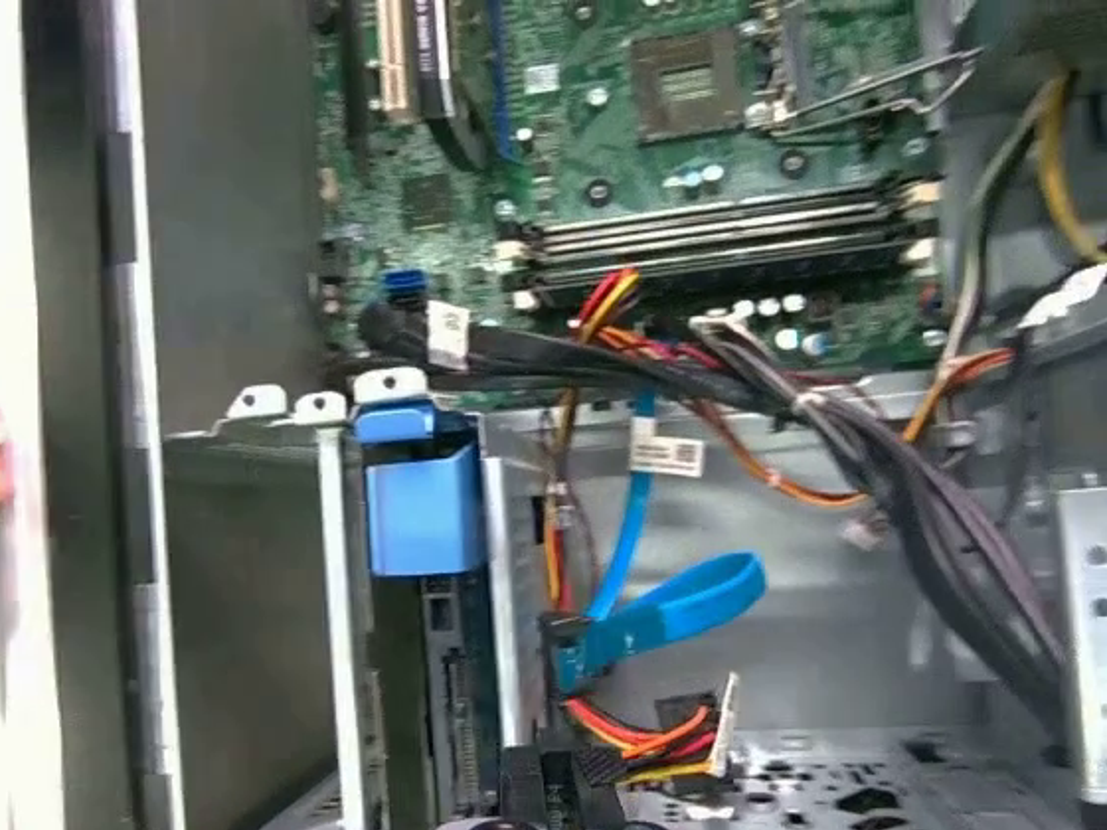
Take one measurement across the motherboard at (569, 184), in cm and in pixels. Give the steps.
True size ≈ 24.1 cm
Opposite edges: (321, 184), (936, 184)
Apparent size = 936 − 321 = 615 px
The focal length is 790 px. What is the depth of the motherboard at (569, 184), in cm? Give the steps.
Distance = focal length × true size / apparent size = 790 × 24.1 / 615 = 31.0 cm
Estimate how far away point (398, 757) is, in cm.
18.5
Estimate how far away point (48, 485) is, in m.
0.181
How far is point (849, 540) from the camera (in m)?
0.307
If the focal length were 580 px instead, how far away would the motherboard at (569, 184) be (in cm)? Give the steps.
Distance = focal length × true size / apparent size = 580 × 24.1 / 615 = 22.7 cm
